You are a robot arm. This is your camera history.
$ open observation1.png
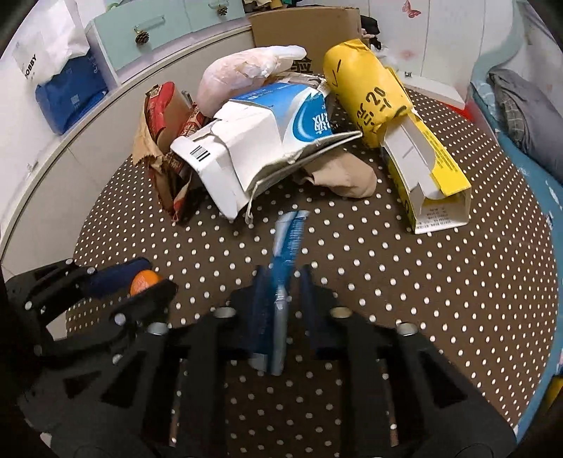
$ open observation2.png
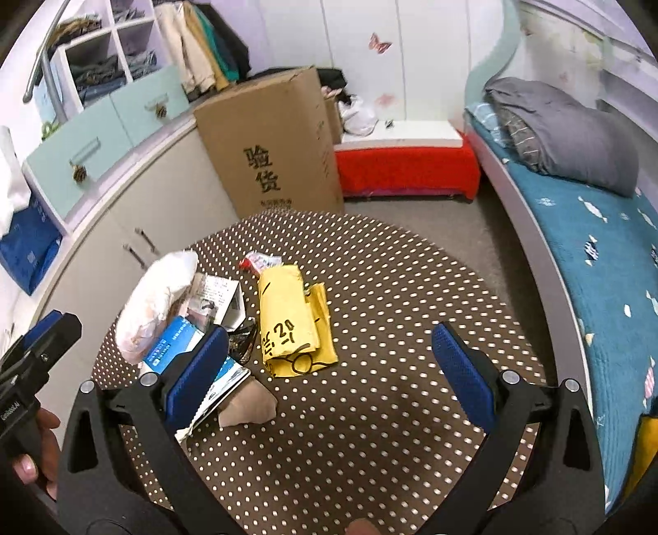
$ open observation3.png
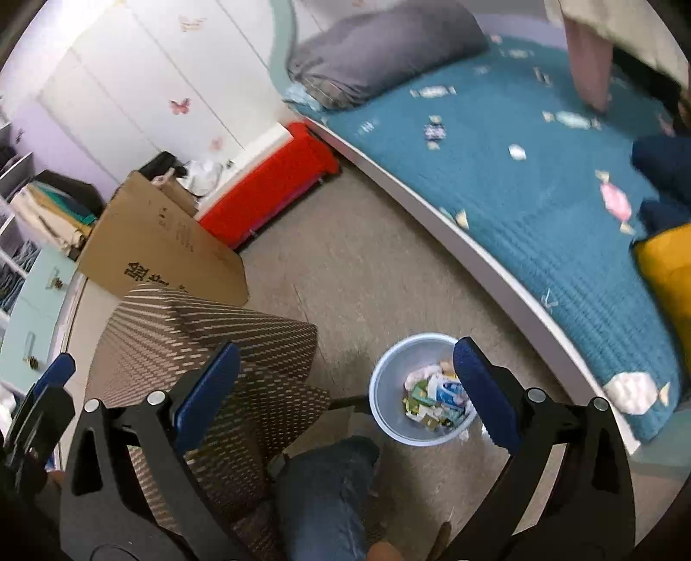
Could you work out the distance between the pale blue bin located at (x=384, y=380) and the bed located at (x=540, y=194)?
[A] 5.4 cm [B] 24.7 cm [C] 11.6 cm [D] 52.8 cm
[D]
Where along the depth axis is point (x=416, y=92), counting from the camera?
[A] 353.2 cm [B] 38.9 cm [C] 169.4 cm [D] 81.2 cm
[D]
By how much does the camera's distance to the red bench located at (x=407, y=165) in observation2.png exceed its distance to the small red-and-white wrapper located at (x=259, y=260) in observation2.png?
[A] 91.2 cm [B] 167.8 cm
[A]
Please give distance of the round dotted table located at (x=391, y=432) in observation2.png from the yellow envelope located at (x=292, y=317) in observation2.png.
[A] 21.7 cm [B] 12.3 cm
[B]
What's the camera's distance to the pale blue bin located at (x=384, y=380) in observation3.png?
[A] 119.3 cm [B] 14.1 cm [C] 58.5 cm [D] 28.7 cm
[C]
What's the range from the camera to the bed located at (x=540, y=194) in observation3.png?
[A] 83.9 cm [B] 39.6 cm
[B]
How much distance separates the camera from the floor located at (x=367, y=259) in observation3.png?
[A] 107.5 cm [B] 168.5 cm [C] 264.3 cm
[A]
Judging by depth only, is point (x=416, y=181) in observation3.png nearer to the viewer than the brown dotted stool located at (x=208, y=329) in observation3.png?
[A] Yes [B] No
[B]
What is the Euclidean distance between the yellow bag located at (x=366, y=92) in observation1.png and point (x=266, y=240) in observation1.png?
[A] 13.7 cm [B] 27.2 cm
[A]
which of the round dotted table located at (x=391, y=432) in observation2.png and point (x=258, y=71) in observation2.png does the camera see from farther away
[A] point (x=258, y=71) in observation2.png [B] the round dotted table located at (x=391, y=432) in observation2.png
[A]
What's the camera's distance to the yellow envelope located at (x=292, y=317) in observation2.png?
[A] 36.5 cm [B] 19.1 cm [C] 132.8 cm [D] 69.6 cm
[B]
